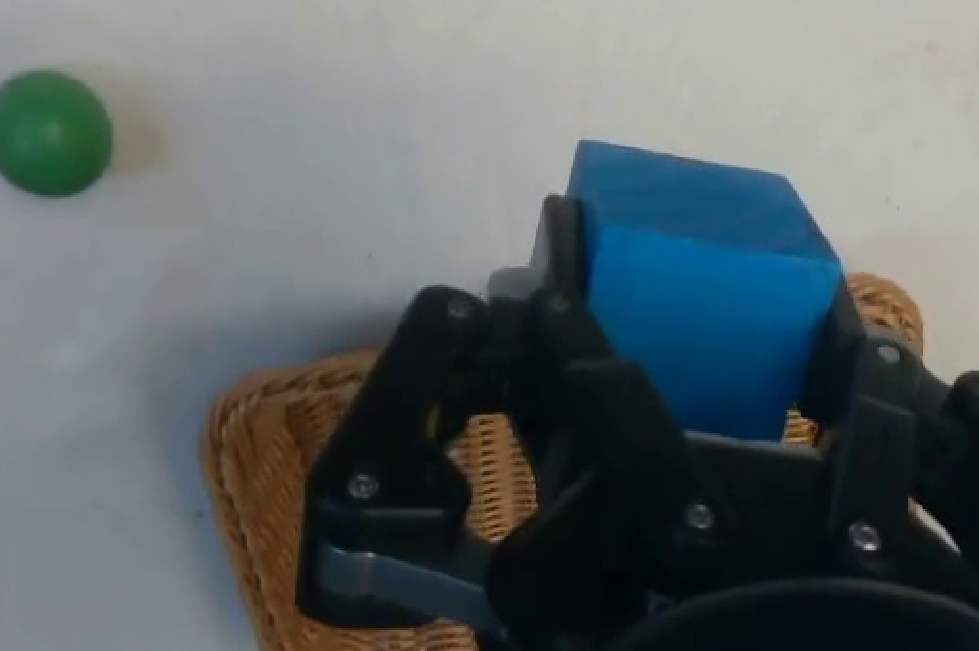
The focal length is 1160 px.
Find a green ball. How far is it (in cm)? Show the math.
Position in the image: (48, 131)
Endpoints: (48, 71), (48, 196)
Apparent span = 196 − 71 = 125 px
Physical span ≈ 4.2 cm
Distance = focal length × physical span ÷ apparent span = 1160 × 4.2 ÷ 125 = 39.0 cm
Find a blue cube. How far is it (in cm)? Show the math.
Position in the image: (717, 272)
Endpoints: (591, 275), (823, 318)
Apparent span = √((823 − 591)² + (318 − 275)²) = 236 px
Physical span ≈ 4.0 cm
Distance = focal length × physical span ÷ apparent span = 1160 × 4.0 ÷ 236 = 19.7 cm
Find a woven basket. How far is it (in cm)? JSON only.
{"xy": [269, 426], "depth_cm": 48.6}
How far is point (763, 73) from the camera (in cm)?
46.2
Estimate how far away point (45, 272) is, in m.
0.468
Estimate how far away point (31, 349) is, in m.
0.486
